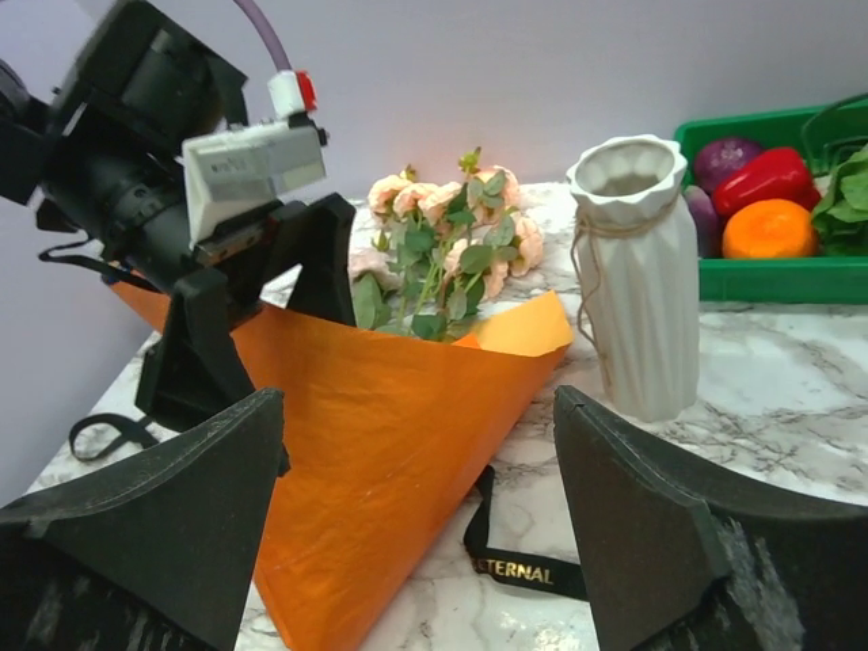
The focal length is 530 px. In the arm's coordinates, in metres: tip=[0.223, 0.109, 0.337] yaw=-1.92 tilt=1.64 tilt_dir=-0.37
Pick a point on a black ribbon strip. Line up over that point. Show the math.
Black ribbon strip: at (510, 568)
Spot straight below the gripper: below the image
Offset right in the image ≈ -0.044 m
Offset up in the image ≈ 0.063 m
Image right, in the arm's axes = (cos(yaw), sin(yaw)) = (cos(-1.92), sin(-1.92)) = (-0.342, -0.940)
Image up, in the arm's axes = (-sin(yaw), cos(yaw)) = (0.940, -0.342)
Move = offset right * image right + offset up * image up = -0.044 * (-0.342, -0.940) + 0.063 * (0.940, -0.342) = (0.074, 0.020) m
Target = tip + move = (0.223, 0.109) + (0.074, 0.020) = (0.297, 0.129) m
Length of the move = sqrt(0.074^2 + 0.020^2) = 0.077 m
Lined up before moving (within 0.02 m)? 0.077 >= 0.02, so no
